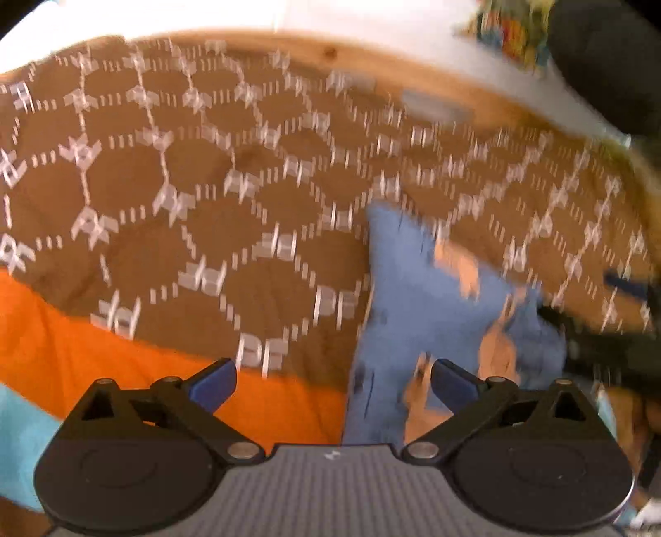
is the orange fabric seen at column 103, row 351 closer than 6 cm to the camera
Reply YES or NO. NO
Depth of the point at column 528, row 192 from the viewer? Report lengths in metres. The point at column 528, row 192 sits about 0.340 m away.
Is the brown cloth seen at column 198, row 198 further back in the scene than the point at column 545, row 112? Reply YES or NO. NO
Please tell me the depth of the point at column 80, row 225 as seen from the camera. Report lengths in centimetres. Approximately 16.0 cm.
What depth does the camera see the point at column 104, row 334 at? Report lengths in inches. The depth is 5.8 in.
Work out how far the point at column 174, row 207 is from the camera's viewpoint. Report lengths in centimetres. About 21.9 cm.
